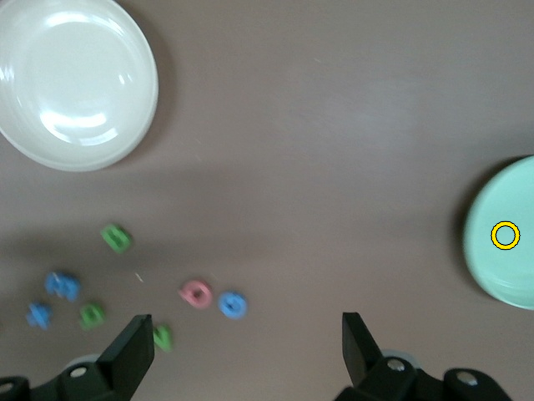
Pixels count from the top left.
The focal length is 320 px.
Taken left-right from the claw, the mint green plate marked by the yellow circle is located 31.7 centimeters to the right.
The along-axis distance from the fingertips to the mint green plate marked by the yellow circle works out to 24.5 centimeters.
